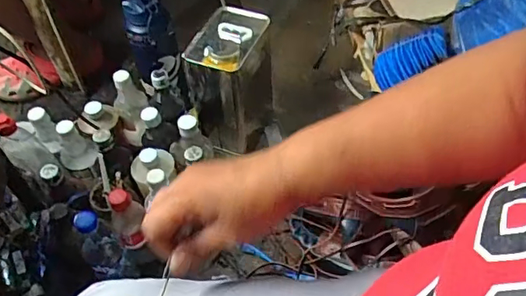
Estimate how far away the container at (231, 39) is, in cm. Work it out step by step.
Endpoints: (182, 57), (269, 18)
True size ≈ 17.1 cm
Size in pixels = √((269 − 182)² + (57 − 18)²) = 95 px
Focal length ≈ 500 px
Depth = focal length × true size / size in pixels = 500 × 17.1 / 95 = 90.0 cm
